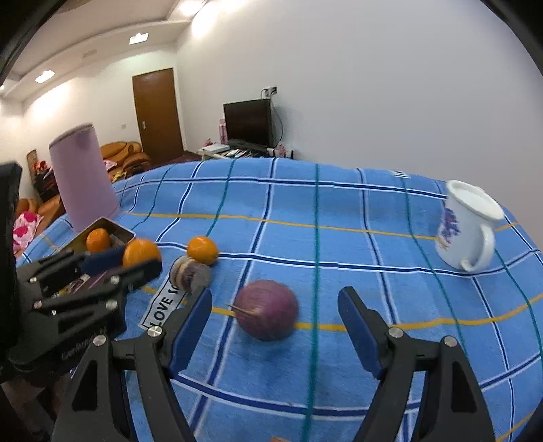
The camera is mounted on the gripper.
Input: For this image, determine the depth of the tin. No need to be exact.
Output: Close to 0.27 meters.
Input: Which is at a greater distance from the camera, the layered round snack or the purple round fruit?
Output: The layered round snack is deeper.
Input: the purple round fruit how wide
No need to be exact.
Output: The purple round fruit: about 0.05 meters.
